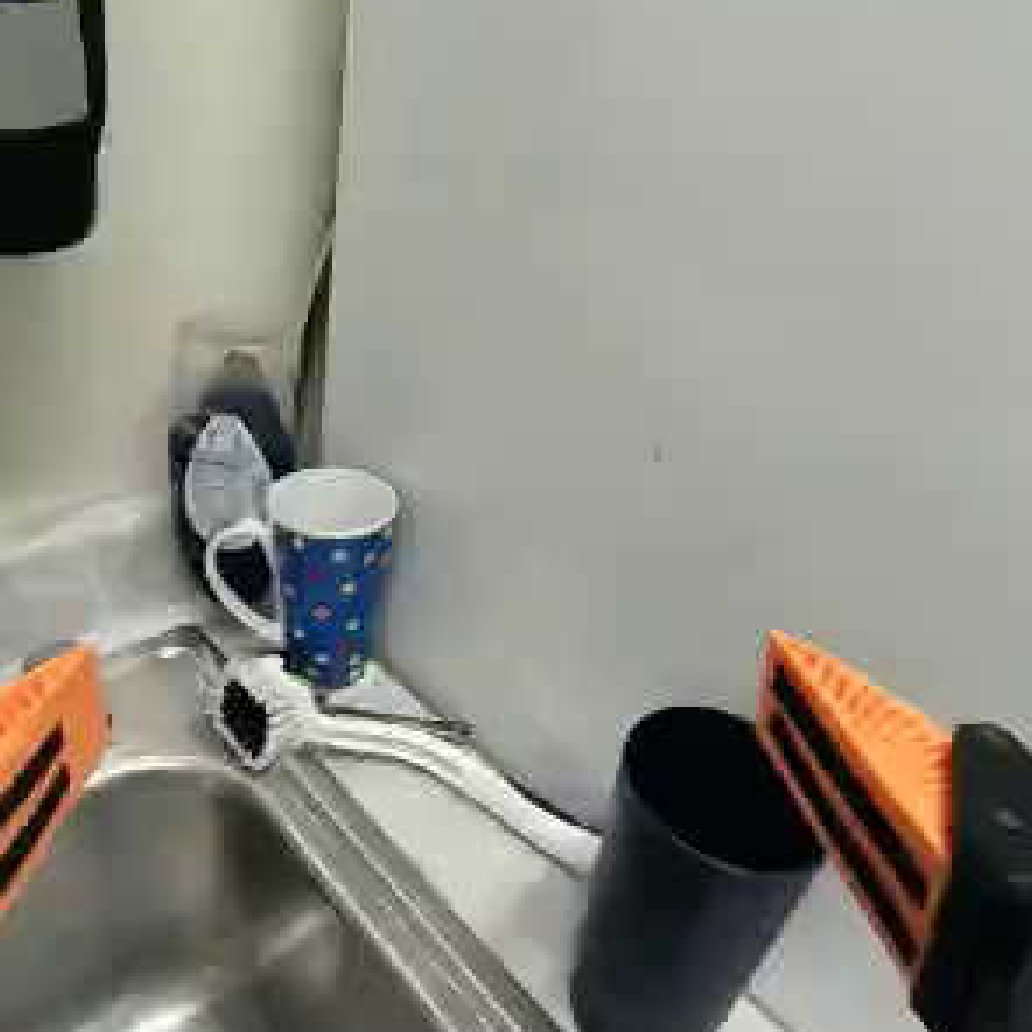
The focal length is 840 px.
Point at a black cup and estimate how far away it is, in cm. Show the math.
Location: (690, 904)
Opposite edges: (592, 872), (782, 920)
Size in the image = √((782 − 592)² + (920 − 872)²) = 196 px
Real size ≈ 8.0 cm
Depth = focal length × real size ÷ size in the image = 840 × 8.0 ÷ 196 = 34.3 cm
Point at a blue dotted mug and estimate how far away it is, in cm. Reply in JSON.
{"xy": [327, 529], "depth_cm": 55.2}
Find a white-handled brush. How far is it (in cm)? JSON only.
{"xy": [264, 715], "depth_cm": 52.8}
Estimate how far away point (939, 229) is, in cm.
30.3
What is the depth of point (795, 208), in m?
0.34
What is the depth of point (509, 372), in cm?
48.0
